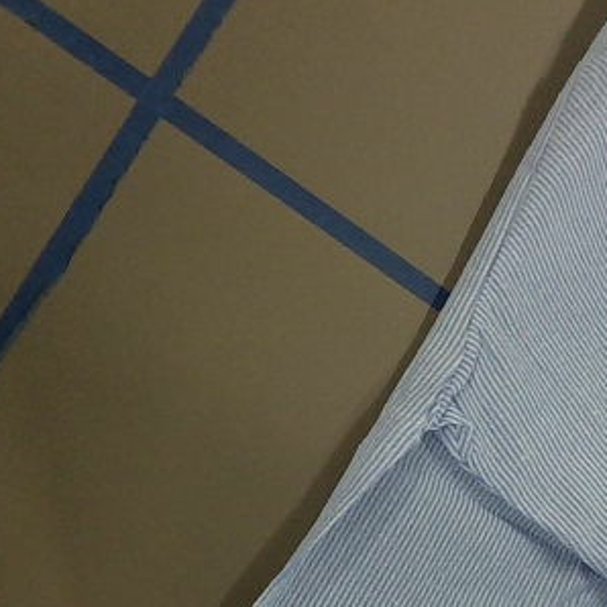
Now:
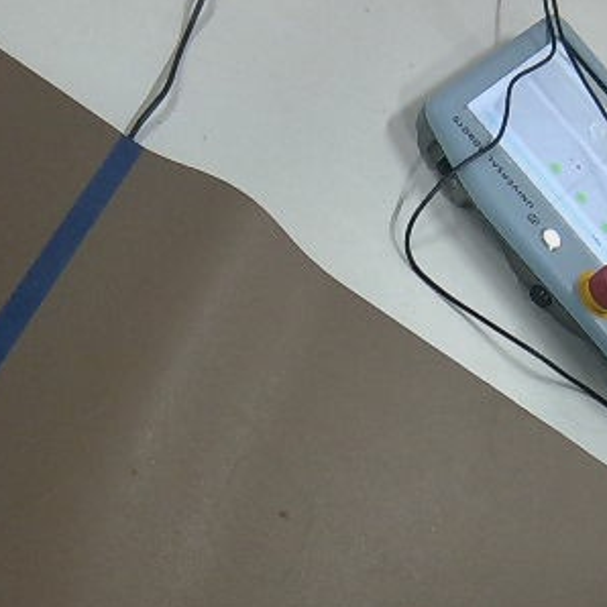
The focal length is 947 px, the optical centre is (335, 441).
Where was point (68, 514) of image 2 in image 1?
out of view
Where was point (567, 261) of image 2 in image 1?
out of view
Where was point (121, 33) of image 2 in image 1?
out of view
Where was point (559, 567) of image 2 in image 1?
out of view
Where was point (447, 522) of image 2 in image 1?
out of view
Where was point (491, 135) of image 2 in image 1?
out of view
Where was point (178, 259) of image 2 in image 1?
out of view
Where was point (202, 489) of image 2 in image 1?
out of view
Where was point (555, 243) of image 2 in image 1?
out of view
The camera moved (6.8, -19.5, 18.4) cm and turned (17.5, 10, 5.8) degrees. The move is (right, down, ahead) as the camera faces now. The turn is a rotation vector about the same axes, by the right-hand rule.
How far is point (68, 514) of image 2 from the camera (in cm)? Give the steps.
Match in image 1: out of view, so can't triangulate
Estimated depth ≈ 31.5 cm
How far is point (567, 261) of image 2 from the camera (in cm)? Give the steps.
Match in image 1: out of view, so can't triangulate
Estimated depth ≈ 63.4 cm
